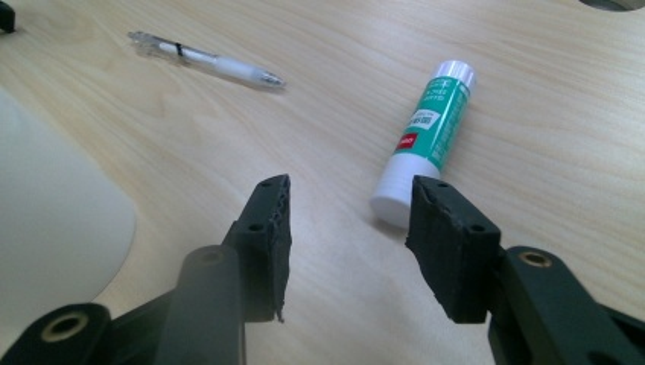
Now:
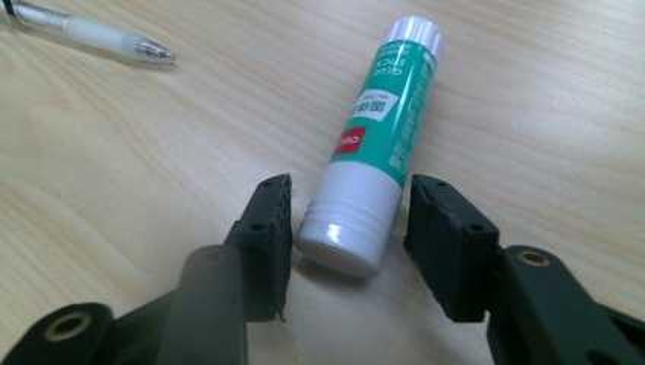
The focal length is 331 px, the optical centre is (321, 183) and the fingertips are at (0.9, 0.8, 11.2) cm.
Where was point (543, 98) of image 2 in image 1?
[555, 119]
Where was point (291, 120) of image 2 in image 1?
[365, 129]
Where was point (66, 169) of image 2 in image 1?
[217, 154]
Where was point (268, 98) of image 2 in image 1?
[349, 113]
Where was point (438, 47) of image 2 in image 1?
[472, 82]
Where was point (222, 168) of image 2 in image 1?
[318, 158]
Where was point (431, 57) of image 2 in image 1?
[465, 88]
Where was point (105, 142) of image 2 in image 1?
[241, 137]
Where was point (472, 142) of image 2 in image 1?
[495, 148]
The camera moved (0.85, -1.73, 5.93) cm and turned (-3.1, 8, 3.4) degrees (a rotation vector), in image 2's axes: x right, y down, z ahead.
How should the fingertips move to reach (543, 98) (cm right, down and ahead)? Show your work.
Match in image 1: (555, 119)
Lens distortion: small
Corrected for the turn = (555, 119) rotated by (3.1, -8, -3.4) degrees = (490, 95)
Shift in x = 490 - 543 = -53 px
Pixels from centre = 490 - 321 = 169 px
Depth = (focal length × move right - pixels from centre × move ahead) / shift = (331 × 0.85 - 169 × 5.93) / (-53) = (281.35 - 1002.17) / (-53) = -720.82 / (-53) = 13.6 cm
Right of the camera = (x - centre x) × depth / focal length = (543 - 321) × 13.6 / 331 = 9.1 cm
Down from the camera = (y - centre y) × depth / focal length = (98 - 183) × 13.6 / 331 = -3.5 cm
From the fingertips = (right, down, depth) - fingertips = (9.1, -3.5, 13.6) - (0.9, 0.8, 11.2) = (8.2, -4.3, 2.4) cm
Between the fingers? no
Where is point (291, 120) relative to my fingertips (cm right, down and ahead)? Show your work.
Match in image 1: (365, 129)
Lens distortion: small
Corrected for the turn = (365, 129) rotated by (3.1, -8, -3.4) degrees = (315, 110)
Shift in x = 315 - 291 = 24 px
Pixels from centre = 315 - 321 = -6 px
Depth = (focal length × move right - pixels from centre × move ahead) / shift = (331 × 0.85 - (-6) × 5.93) / 24 = (281.35 - (-35.58)) / 24 = 316.93 / 24 = 13.2 cm
Right of the camera = (x - centre x) × depth / focal length = (291 - 321) × 13.2 / 331 = -1.2 cm
Down from the camera = (y - centre y) × depth / focal length = (120 - 183) × 13.2 / 331 = -2.5 cm
From the fingertips = (right, down, depth) - fingertips = (-1.2, -2.5, 13.2) - (0.9, 0.8, 11.2) = (-2.1, -3.3, 2.0) cm
Between the fingers? no
